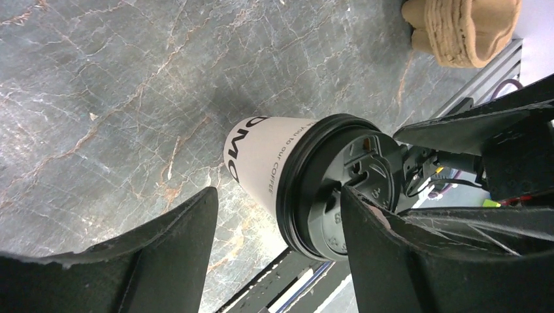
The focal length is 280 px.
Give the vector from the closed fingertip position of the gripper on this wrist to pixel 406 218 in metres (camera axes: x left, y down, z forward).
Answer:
(-0.080, 0.020, 0.026)

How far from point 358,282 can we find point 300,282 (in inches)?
9.91

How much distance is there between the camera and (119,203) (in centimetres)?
20.3

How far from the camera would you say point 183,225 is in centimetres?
9.5

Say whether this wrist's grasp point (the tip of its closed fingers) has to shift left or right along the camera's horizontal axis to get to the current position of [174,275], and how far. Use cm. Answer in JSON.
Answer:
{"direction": "left", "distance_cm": 3.1}

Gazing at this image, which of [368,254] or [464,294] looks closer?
[464,294]

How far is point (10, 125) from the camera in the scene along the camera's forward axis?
159 millimetres

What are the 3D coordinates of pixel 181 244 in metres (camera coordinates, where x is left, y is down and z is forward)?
(0.033, 0.029, 0.094)

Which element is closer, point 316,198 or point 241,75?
point 316,198

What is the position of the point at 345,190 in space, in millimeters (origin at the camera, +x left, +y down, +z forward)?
(-31, 16, 137)

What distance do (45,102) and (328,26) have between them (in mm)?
232

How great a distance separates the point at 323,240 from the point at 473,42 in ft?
0.84

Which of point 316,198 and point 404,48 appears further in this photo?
point 404,48

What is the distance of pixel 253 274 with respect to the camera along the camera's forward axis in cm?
29.7

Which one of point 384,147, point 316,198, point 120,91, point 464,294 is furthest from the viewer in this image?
point 120,91

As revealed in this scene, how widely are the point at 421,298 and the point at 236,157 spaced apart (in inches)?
6.46

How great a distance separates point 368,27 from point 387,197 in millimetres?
206

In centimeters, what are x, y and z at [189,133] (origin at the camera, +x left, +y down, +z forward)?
(7.1, -1.9, 21.9)

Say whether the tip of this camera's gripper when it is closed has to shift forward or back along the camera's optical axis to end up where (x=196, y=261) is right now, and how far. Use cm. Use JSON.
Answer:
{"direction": "back", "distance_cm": 4.0}

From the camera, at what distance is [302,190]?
14.5cm

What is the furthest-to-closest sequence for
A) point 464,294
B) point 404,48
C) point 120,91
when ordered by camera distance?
point 404,48 → point 120,91 → point 464,294

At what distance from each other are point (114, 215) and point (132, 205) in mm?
13

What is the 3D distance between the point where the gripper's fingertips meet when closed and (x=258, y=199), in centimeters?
3.4

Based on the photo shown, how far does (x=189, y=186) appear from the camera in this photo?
0.23m

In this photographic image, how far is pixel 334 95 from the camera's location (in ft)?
0.97

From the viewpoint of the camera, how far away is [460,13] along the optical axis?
0.26 m

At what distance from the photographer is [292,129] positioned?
0.17m
